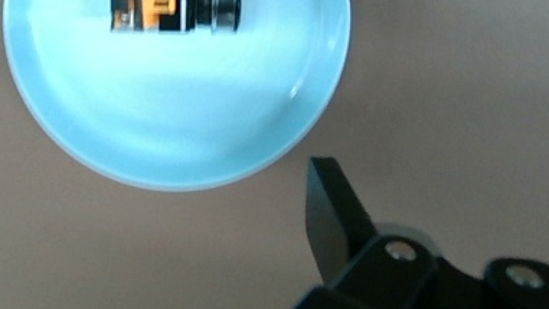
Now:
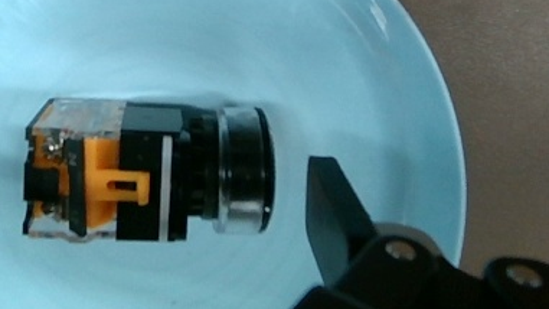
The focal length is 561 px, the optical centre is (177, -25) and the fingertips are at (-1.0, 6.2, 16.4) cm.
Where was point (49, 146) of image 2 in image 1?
out of view
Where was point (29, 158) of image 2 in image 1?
out of view
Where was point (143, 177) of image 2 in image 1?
out of view
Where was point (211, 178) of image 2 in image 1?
[207, 2]
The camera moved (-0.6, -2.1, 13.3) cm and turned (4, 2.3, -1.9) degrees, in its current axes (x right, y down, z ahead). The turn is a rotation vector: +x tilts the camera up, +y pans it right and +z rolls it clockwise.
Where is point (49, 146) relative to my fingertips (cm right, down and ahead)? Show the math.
Match in image 1: out of view, so can't triangulate
Depth by eye ≈ 14.7 cm
Right of the camera = (x − centre x) × depth / focal length = (49 − 177) × 14.7 / 561 = -3.4 cm
Down from the camera = (y − centre y) × depth / focal length = (146 − (-25)) × 14.7 / 561 = 4.5 cm
From the fingertips = (right, down, depth) − fingertips = (-3.4, 4.5, 14.7) − (-1.0, 6.2, 16.4) = (-2.4, -1.7, -1.7) cm
Would closing now pinch that exact spot? no
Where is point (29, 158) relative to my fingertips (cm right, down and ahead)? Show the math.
Match in image 1: out of view, so can't triangulate
Depth by eye ≈ 14.7 cm
Right of the camera = (x − centre x) × depth / focal length = (29 − 177) × 14.7 / 561 = -3.9 cm
Down from the camera = (y − centre y) × depth / focal length = (158 − (-25)) × 14.7 / 561 = 4.8 cm
From the fingertips = (right, down, depth) − fingertips = (-3.9, 4.8, 14.7) − (-1.0, 6.2, 16.4) = (-2.9, -1.4, -1.7) cm
Would closing now pinch that exact spot? maybe
